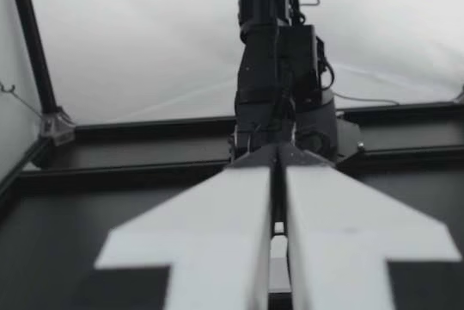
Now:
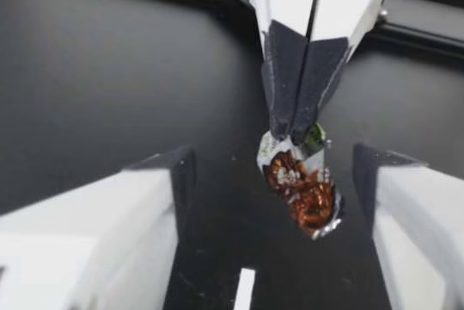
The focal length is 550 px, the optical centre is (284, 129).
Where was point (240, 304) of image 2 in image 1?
out of view
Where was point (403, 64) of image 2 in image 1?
[386, 177]
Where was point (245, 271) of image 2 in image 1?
out of view
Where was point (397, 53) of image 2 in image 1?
[380, 171]
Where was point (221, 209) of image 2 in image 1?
out of view
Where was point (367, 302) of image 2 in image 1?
out of view
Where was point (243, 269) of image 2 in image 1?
out of view
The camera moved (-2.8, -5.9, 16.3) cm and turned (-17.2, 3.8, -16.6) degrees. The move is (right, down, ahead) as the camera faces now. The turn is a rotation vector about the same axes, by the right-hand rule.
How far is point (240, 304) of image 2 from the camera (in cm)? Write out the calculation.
Same point in image 1: out of view, so can't triangulate
Depth by eye ~ 33.8 cm
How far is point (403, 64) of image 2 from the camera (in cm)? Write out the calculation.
Same point in image 1: (386, 177)
Lens distortion: small
With the camera's turn undone = (386, 177) rotated by (17.2, -3.8, 16.6) degrees = (356, 35)
Shift in x = 356 - 403 = -47 px
Pixels from centre = 356 - 284 = 72 px
Depth = (focal length * move right - pixels from centre * move ahead) / shift = (550 * (-2.8) - 72 * 16.3) / (-47) = (-1540 - 1173.6) / (-47) = -2713.6 / (-47) = 57.7 cm
